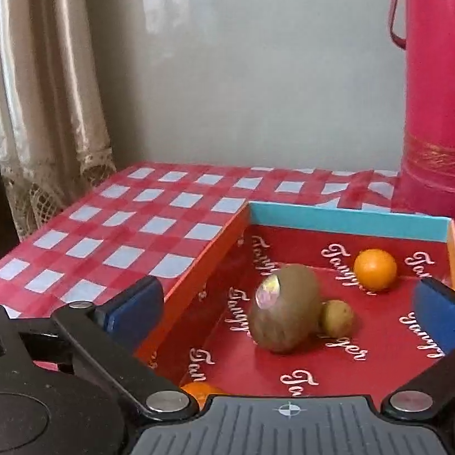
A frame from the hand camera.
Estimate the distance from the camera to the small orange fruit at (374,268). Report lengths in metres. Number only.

0.301

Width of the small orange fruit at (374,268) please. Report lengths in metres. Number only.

0.032

